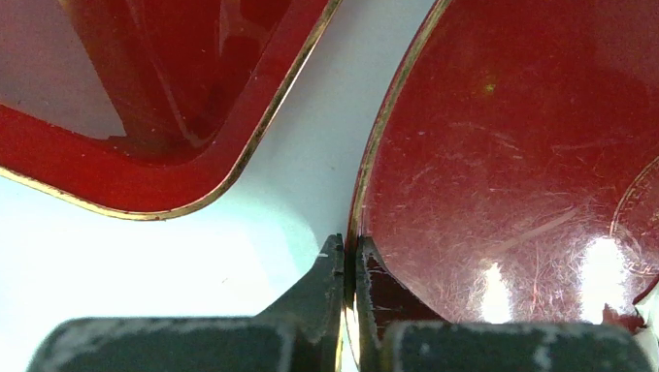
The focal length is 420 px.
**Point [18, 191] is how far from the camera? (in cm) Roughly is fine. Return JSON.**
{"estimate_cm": 13}

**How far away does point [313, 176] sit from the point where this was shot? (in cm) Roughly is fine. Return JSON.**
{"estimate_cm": 14}

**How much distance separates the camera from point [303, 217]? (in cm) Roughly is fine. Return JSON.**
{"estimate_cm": 15}

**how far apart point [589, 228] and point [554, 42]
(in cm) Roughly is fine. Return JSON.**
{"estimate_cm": 8}

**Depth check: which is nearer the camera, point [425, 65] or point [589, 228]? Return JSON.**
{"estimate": "point [425, 65]"}

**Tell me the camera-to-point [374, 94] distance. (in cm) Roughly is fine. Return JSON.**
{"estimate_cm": 13}

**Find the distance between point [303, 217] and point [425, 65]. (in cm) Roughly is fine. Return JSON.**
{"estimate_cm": 7}

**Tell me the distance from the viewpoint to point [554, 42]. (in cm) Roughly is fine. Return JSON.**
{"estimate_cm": 13}

